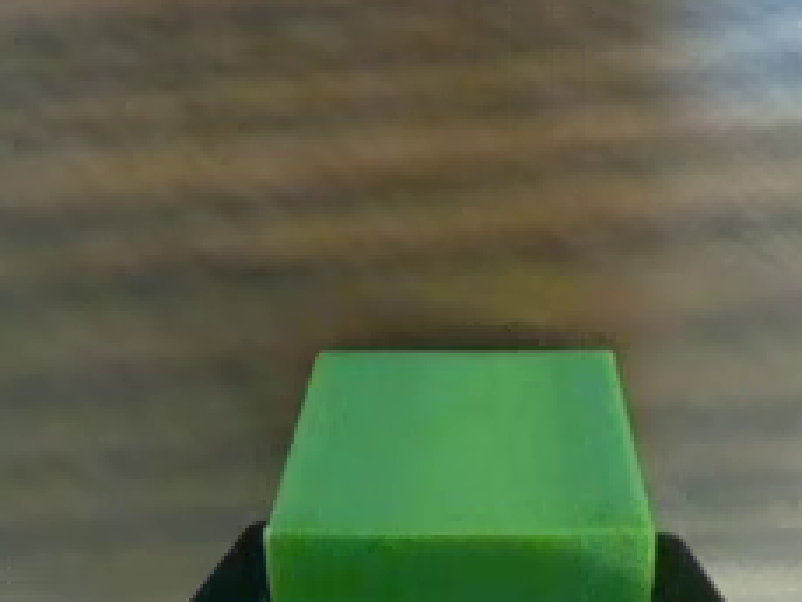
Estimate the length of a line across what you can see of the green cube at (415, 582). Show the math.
True size ~ 2.6 cm
Edges: (271, 582), (649, 582)
Size in pixels = 649 - 271 = 378 px
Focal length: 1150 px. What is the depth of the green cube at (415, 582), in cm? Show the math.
Distance = focal length * true size / size in pixels = 1150 * 2.6 / 378 = 7.9 cm
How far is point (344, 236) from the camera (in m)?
0.096
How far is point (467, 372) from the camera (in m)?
0.096
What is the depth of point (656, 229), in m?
0.096
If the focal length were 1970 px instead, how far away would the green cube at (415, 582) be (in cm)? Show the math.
Distance = focal length * true size / size in pixels = 1970 * 2.6 / 378 = 13.6 cm
